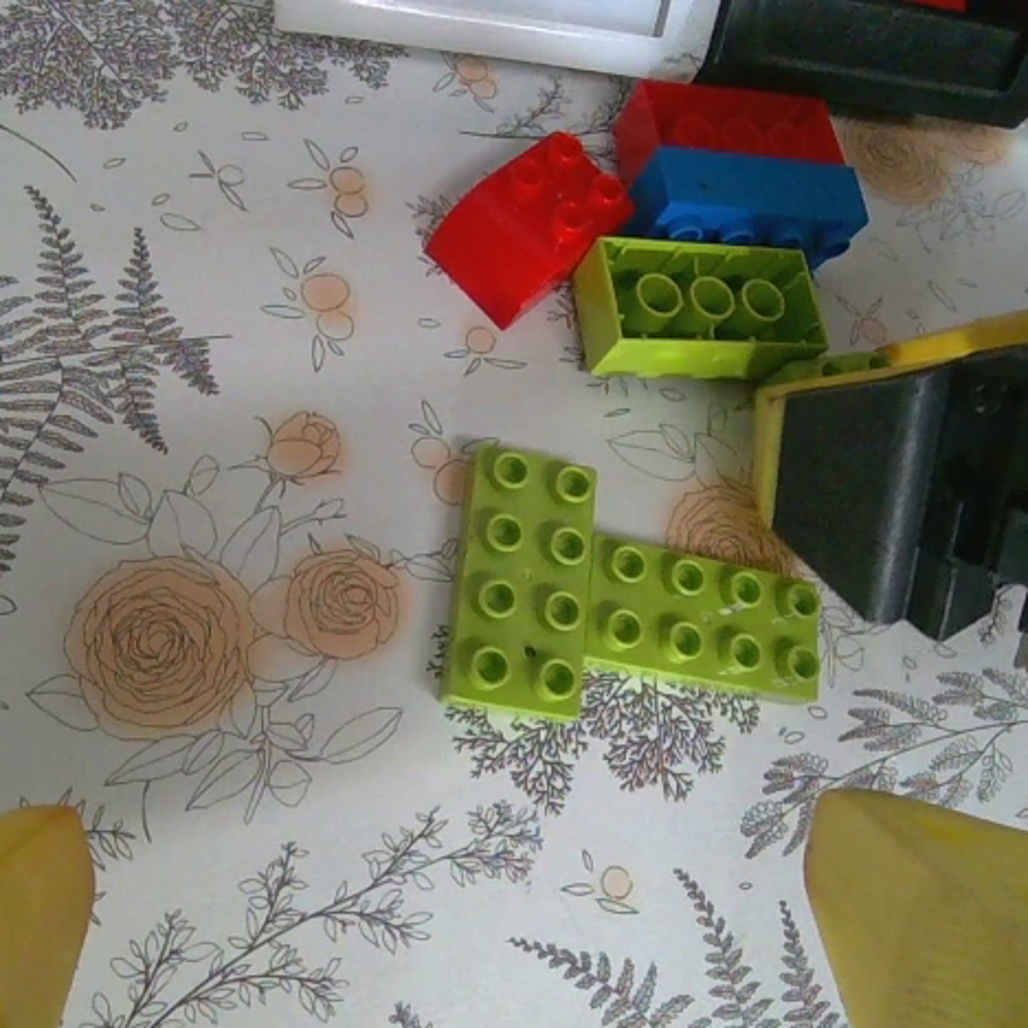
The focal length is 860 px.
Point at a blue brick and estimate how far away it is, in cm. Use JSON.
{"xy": [695, 196], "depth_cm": 22.5}
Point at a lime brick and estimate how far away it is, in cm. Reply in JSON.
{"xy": [679, 616], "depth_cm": 21.2}
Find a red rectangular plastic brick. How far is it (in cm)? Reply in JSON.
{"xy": [666, 115], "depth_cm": 24.4}
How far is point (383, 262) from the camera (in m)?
0.232
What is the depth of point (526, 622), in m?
0.200
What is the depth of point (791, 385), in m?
0.207
